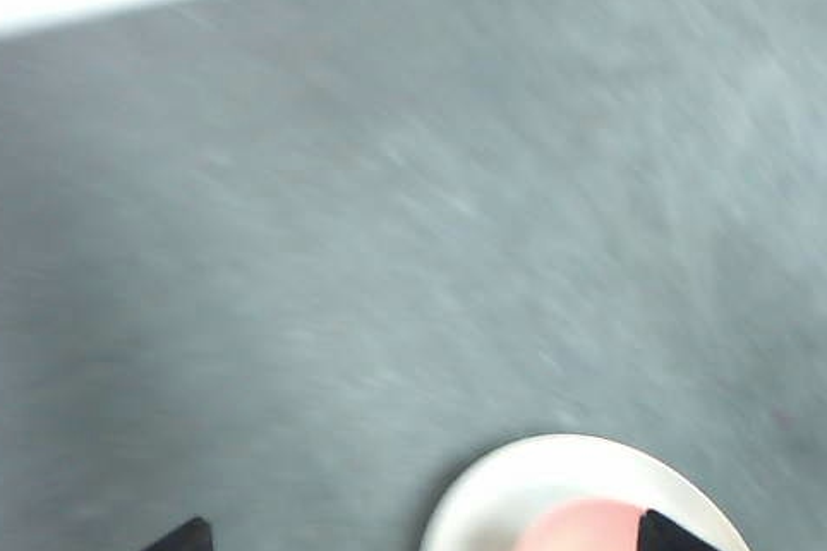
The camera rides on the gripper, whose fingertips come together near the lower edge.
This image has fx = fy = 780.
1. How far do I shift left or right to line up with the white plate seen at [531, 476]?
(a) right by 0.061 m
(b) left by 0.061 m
(a) right by 0.061 m
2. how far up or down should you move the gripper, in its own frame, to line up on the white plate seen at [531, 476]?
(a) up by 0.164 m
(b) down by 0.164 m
(b) down by 0.164 m
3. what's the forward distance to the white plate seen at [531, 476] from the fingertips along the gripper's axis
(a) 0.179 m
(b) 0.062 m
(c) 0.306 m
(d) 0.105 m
(c) 0.306 m
